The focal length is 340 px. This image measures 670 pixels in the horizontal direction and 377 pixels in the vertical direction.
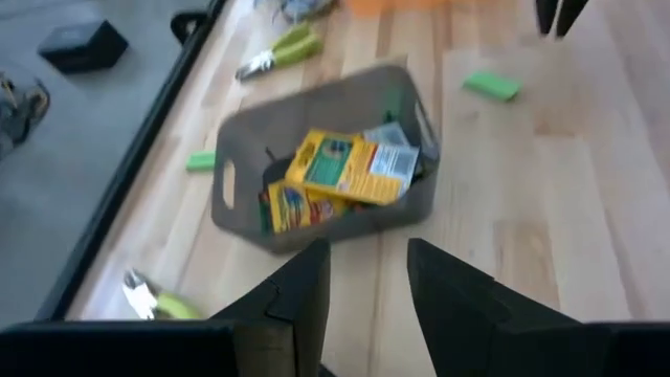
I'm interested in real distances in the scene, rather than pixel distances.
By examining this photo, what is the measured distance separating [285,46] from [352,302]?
0.387 metres

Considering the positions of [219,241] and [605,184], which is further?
[219,241]

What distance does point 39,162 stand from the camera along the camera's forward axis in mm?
2066

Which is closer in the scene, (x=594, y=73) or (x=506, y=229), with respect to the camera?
(x=506, y=229)

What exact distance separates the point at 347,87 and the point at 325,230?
0.145m

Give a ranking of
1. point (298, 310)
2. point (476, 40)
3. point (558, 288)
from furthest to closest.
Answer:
point (476, 40) → point (558, 288) → point (298, 310)

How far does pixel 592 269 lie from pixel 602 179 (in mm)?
85

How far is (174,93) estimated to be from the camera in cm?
53.1

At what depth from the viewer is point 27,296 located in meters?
1.550

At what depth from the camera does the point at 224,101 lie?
0.496m

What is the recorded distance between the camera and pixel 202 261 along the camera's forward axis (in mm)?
367

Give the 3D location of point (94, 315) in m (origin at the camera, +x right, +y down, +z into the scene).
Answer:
(-0.268, 0.137, 0.369)

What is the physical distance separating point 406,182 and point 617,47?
0.278 m

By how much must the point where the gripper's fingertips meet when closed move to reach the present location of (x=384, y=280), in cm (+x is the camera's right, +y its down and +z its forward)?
(3.2, 6.0, 19.4)

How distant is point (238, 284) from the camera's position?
0.341m

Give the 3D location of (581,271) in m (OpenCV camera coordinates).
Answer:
(0.192, 0.063, 0.264)

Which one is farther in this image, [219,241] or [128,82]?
[128,82]

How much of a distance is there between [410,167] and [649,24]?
0.308 metres

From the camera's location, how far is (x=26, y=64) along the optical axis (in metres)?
2.790

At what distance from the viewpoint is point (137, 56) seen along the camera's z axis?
2.398 metres

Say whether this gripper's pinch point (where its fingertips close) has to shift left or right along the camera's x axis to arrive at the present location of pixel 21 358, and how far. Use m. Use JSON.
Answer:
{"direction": "left", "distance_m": 0.044}

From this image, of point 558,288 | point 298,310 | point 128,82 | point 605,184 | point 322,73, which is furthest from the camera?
point 128,82

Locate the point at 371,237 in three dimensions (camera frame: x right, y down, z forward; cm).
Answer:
(3.2, 4.4, 32.6)

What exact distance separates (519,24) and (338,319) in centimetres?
40.3

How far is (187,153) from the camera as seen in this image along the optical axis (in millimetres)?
460

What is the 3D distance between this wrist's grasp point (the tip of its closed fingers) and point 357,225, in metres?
0.191

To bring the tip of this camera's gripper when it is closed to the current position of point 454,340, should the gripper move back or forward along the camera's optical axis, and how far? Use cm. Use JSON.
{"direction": "back", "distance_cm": 3.7}
